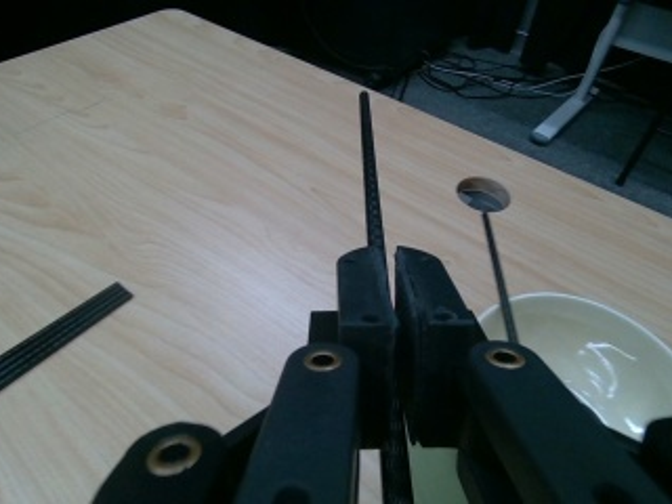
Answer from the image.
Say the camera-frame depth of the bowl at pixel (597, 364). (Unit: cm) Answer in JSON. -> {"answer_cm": 25.6}
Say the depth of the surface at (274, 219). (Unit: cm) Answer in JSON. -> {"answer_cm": 38.4}
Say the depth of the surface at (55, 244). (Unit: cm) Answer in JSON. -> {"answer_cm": 35.6}
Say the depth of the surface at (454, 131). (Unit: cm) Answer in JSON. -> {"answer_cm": 48.3}
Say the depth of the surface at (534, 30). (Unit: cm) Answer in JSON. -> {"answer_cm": 184.8}
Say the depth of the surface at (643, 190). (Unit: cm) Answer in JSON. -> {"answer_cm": 143.4}
